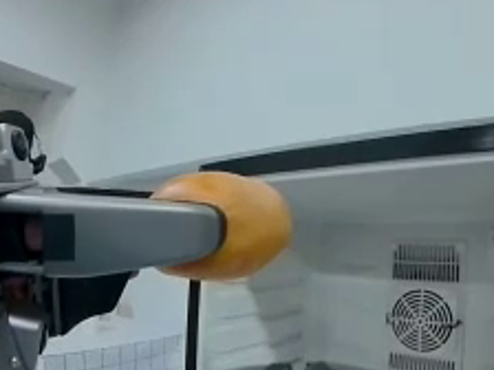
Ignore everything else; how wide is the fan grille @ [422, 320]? about 3 inches
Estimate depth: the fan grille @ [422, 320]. about 16 inches
